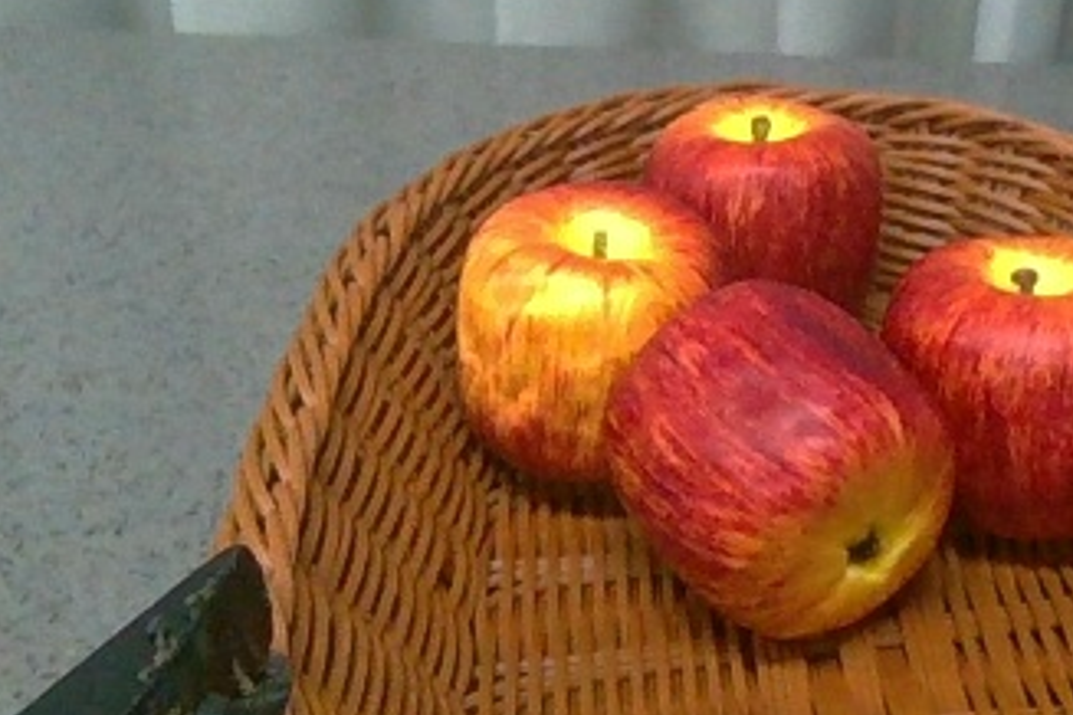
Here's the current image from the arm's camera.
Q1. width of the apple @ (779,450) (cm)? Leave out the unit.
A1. 7.3

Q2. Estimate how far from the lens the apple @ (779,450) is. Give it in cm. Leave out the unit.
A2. 25.4

